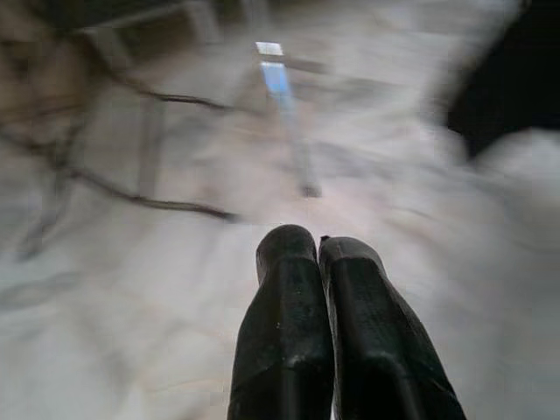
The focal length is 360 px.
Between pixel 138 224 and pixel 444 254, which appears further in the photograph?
pixel 138 224

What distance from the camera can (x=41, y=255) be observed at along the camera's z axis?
1.001 m

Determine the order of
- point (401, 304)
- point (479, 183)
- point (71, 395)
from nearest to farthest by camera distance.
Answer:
1. point (401, 304)
2. point (71, 395)
3. point (479, 183)

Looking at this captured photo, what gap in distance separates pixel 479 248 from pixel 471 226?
55mm

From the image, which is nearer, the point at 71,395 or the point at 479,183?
the point at 71,395

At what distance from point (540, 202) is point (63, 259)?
4.115 ft

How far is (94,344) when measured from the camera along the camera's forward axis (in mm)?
836

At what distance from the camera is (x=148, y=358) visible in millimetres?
801

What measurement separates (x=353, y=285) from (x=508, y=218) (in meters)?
0.951

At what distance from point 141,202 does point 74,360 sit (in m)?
0.403

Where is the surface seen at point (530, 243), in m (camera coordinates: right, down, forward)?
(0.584, 0.076, 0.836)

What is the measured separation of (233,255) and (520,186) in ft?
2.420

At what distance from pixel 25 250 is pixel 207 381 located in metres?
0.695

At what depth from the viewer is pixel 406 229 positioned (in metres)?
0.861

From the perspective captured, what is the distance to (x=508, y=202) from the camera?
2.855 feet

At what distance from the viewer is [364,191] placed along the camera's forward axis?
3.046 ft

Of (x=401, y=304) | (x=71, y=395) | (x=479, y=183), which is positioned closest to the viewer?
(x=401, y=304)

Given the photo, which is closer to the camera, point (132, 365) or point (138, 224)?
point (132, 365)

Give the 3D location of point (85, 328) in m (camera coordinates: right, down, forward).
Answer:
(-0.483, 0.284, 0.858)

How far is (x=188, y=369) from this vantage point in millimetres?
773

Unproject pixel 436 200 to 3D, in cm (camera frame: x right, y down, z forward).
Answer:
(38.2, -2.7, 89.0)

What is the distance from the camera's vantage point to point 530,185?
0.884 m

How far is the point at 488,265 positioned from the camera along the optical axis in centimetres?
82.7
